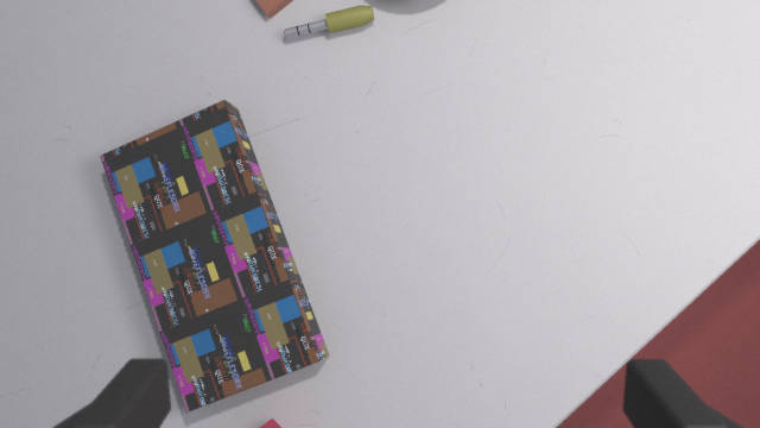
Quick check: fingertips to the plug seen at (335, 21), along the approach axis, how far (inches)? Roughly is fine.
roughly 12 in
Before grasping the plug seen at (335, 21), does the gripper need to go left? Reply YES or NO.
YES
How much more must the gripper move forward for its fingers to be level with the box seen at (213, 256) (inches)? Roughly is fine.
roughly 10 in
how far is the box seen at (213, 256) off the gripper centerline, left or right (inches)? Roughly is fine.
4 in to the left
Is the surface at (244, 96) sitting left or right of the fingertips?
left
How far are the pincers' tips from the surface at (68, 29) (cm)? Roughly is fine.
roughly 42 cm
